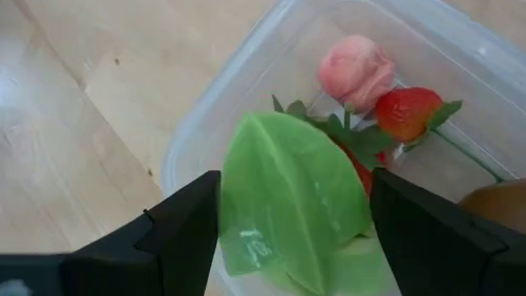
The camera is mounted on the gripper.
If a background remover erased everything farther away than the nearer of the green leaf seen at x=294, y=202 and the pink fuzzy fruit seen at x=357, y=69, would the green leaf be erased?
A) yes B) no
B

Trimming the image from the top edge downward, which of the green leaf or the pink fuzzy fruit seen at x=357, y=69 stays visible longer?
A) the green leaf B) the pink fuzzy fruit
A

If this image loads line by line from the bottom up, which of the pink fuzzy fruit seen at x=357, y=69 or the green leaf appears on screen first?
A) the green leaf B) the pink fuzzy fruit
A

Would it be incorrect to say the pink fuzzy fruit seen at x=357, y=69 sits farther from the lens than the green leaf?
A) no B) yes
A

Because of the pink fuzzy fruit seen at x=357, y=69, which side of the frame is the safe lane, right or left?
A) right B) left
B

